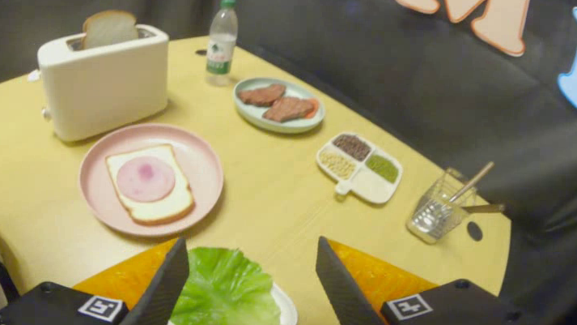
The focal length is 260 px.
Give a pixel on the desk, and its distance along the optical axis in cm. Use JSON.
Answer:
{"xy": [271, 210], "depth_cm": 37.6}

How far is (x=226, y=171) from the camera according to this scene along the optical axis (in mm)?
406

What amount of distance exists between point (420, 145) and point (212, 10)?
0.912 metres

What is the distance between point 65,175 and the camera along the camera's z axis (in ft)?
0.957

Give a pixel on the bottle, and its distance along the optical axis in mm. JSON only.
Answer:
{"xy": [222, 40], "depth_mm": 484}

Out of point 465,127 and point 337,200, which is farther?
point 465,127

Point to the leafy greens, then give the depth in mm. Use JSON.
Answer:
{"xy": [226, 297], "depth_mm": 238}

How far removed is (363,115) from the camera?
2.381ft

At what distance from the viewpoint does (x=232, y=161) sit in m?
0.426

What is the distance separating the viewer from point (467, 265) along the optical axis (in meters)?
0.366

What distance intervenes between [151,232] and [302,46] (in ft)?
2.294

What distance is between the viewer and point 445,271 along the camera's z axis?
353 mm

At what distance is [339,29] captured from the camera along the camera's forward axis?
62.6cm

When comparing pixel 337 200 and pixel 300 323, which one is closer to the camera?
pixel 300 323

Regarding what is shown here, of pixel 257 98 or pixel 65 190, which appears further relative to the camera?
pixel 257 98

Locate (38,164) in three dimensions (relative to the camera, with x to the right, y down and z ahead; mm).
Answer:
(-391, 18, 279)

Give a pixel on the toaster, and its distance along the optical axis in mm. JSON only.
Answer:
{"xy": [103, 79], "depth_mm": 293}

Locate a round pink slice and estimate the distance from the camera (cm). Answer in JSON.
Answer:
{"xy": [145, 178], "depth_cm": 31.4}

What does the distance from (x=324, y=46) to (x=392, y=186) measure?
0.489 m

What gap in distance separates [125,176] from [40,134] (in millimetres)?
235

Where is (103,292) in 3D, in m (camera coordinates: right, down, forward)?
(-0.069, 0.061, 0.072)

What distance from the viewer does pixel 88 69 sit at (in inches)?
10.32
